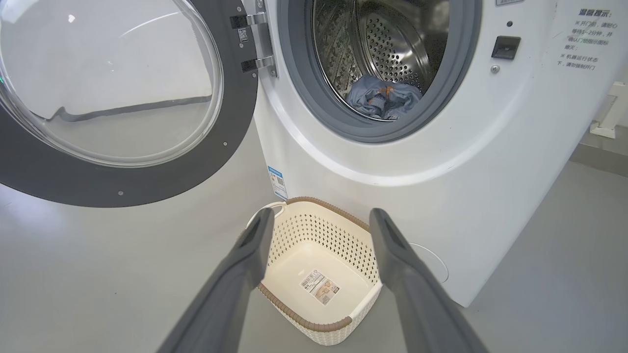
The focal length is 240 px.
Find the clothes. Give the pixel, then the depth in m. If it isn't there, say can't see it.
<382, 98>, 0.490 m
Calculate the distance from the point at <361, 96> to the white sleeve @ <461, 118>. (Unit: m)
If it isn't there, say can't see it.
can't see it
Give a pixel on the drum, and its distance along the optical axis in m. If it isn't there, say can't see it.
<393, 44>, 0.568 m
